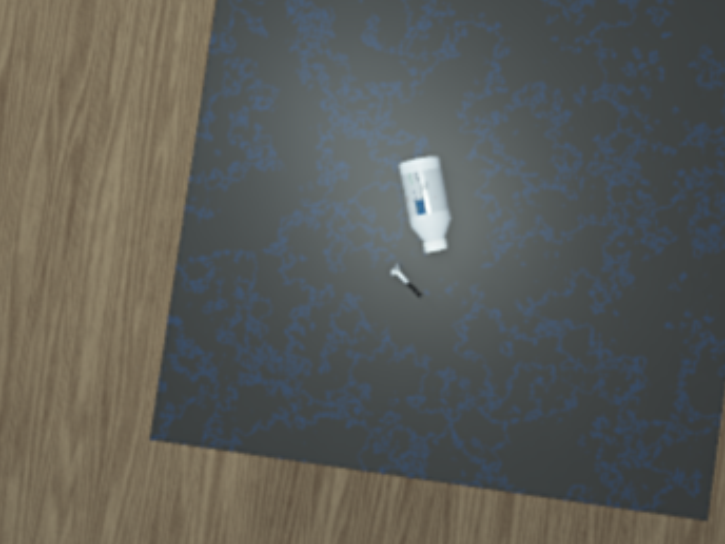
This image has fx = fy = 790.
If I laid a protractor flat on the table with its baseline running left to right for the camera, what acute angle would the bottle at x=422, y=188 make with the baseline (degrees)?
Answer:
approximately 79°
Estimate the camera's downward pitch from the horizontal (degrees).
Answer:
approximately 84°
